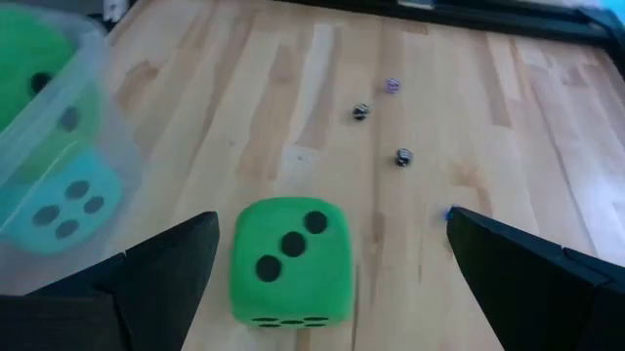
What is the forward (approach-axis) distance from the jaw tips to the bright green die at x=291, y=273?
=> 6.4 centimetres forward.
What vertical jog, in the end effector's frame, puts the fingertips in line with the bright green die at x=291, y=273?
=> 6.9 centimetres down.
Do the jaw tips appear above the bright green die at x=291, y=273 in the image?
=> Yes.
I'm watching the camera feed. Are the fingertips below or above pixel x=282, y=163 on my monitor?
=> Below.
